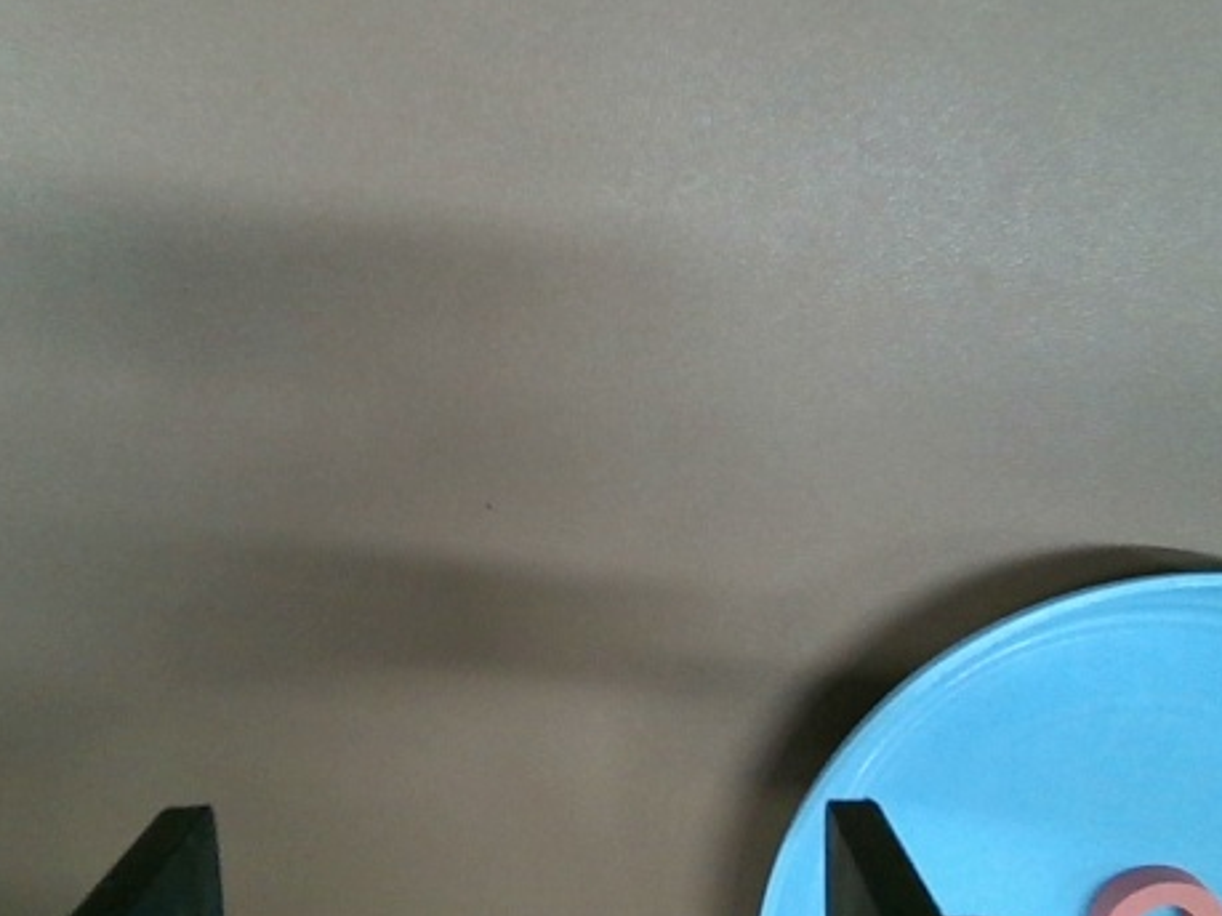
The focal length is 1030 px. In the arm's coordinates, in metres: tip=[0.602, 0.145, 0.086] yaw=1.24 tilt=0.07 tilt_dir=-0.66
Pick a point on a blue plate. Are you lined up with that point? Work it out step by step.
Blue plate: pixel (1220, 728)
Spot straight below the gripper: (551, 621)
Gap right in the image ≈ 0.163 m
Gap up in the image ≈ -0.028 m
Image right, in the arm's axes = (cos(yaw), sin(yaw)) = (cos(1.24), sin(1.24)) = (0.325, 0.946)
Image up, in the arm's axes = (-sin(yaw), cos(yaw)) = (-0.946, 0.325)
Move = gap right × image right + gap up × image up = 0.163 × (0.325, 0.946) + (-0.028) × (-0.946, 0.325) = (0.079, 0.145) m
Goal = tip + move = (0.602, 0.145) + (0.079, 0.145) = (0.681, 0.290) m
Length of the move = √(0.079² + 0.145²) = 0.165 m
Lined up (within 0.02 m)? 0.165 ≥ 0.02, so no
